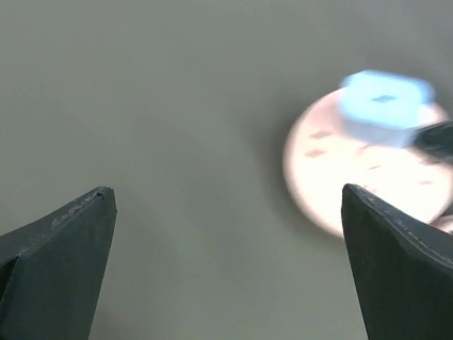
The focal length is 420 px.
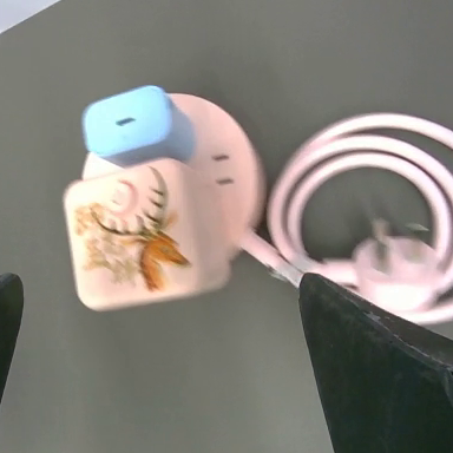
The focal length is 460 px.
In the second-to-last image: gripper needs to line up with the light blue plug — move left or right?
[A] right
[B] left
A

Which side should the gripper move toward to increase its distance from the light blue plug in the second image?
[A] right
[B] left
A

